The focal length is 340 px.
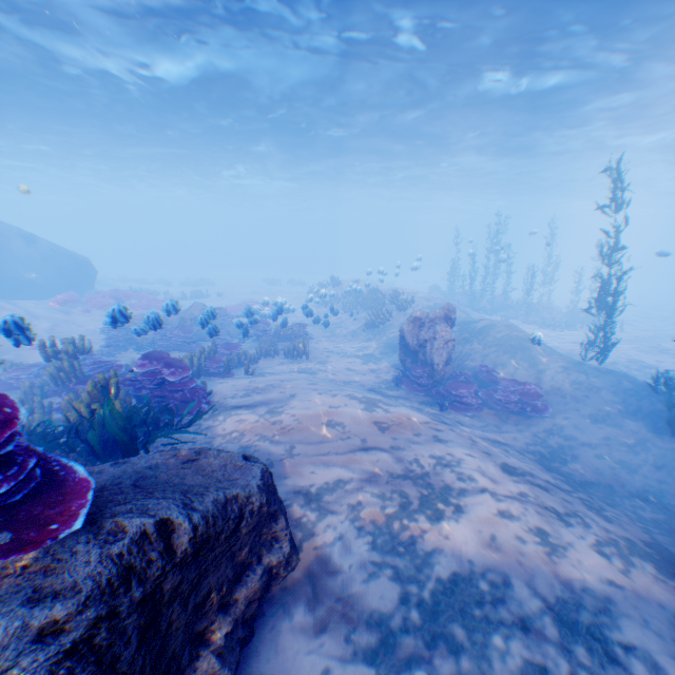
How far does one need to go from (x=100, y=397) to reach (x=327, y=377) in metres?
7.25

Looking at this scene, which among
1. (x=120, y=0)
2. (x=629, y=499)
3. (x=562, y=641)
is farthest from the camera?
(x=120, y=0)

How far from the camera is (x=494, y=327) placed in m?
13.5

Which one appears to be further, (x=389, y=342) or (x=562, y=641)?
(x=389, y=342)

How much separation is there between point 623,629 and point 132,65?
23.1m

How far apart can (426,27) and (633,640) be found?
1698cm

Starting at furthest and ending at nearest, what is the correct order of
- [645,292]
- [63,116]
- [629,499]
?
[645,292], [63,116], [629,499]

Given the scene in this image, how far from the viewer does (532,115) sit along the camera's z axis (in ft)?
65.7

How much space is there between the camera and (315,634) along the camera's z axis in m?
2.91

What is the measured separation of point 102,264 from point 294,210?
4643 centimetres

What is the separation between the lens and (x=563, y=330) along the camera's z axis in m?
21.9

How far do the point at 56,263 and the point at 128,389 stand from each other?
22152 mm

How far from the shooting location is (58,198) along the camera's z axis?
64.6 m

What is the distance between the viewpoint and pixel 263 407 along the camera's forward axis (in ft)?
23.4

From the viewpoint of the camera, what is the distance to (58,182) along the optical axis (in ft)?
155

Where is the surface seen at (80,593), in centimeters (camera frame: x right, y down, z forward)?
(-125, 125, 165)

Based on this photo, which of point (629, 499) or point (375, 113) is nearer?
point (629, 499)

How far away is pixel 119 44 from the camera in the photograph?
46.0ft

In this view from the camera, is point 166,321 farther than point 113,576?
Yes

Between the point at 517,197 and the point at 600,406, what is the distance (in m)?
49.7

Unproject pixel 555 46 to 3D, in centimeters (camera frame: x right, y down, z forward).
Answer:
(863, -1152, 1338)

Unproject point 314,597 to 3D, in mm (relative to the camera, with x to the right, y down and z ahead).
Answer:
(-215, 2464, 3199)

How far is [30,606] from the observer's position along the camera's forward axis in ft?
5.08
